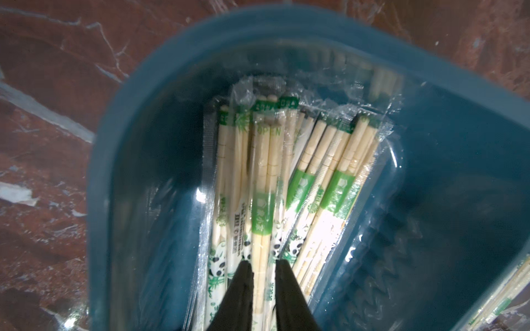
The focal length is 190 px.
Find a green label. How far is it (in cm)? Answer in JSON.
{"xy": [341, 182], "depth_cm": 12.1}
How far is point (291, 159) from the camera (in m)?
0.111
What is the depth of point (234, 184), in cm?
9.9
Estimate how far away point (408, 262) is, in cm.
11.7
